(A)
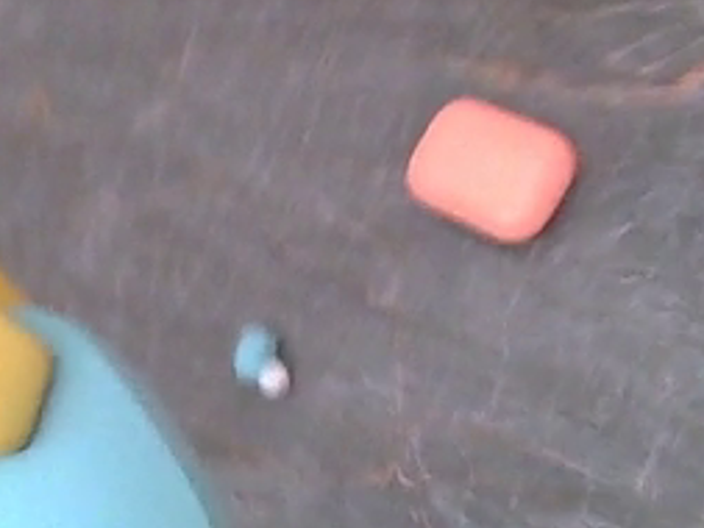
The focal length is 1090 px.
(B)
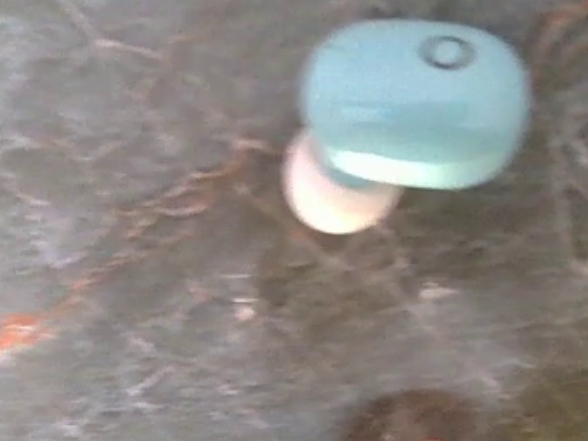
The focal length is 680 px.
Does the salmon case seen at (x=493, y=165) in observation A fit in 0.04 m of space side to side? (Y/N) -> N
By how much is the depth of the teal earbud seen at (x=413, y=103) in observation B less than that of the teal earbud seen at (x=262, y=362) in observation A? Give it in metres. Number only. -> 0.362
